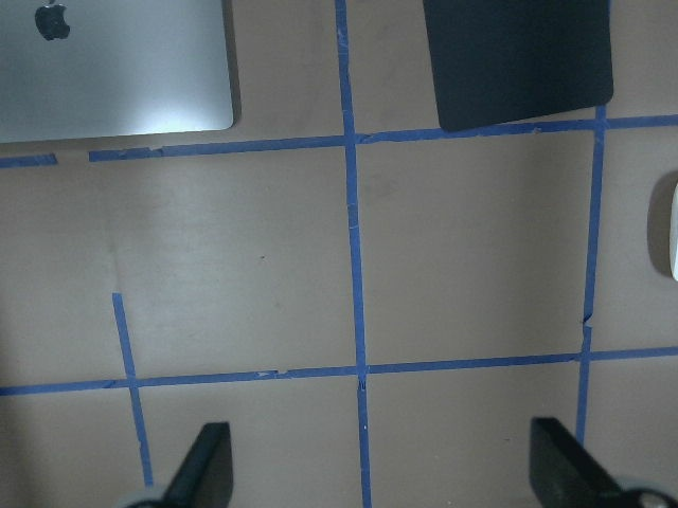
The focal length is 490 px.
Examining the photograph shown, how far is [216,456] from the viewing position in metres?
0.128

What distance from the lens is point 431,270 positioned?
19.65 inches

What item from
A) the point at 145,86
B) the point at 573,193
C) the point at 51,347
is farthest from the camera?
the point at 51,347

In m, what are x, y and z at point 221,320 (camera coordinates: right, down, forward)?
(-0.129, 0.073, 0.511)

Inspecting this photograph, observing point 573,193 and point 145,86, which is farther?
point 573,193

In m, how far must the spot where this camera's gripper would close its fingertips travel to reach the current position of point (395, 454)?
0.428

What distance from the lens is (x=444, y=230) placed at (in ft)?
1.605

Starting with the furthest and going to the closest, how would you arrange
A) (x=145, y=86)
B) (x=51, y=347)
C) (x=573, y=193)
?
1. (x=51, y=347)
2. (x=573, y=193)
3. (x=145, y=86)

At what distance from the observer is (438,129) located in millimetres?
466

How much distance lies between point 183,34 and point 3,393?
428mm

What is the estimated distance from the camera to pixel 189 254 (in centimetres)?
49.5

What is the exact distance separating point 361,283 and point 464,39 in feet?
0.822

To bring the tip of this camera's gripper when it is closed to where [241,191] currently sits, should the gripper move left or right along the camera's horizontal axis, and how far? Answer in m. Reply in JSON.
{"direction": "left", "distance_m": 0.113}

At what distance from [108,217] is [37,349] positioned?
6.69 inches

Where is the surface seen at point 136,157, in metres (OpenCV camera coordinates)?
(-0.202, -0.090, 0.472)

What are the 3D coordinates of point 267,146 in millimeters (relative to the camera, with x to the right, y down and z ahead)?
(-75, -100, 469)

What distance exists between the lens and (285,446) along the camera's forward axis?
0.548m

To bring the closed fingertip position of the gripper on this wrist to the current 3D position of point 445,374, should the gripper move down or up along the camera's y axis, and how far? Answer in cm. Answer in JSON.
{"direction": "down", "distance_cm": 7.3}

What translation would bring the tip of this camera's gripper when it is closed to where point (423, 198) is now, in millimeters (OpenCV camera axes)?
(66, -112, 322)

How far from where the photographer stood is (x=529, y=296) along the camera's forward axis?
1.662 ft

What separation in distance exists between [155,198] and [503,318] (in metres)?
0.374

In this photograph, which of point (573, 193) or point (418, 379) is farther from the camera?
point (418, 379)

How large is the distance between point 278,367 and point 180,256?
155 millimetres

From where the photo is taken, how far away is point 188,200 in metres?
0.482

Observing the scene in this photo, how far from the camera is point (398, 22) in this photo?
444 mm

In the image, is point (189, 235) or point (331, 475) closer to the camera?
point (189, 235)

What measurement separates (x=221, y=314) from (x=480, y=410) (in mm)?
299
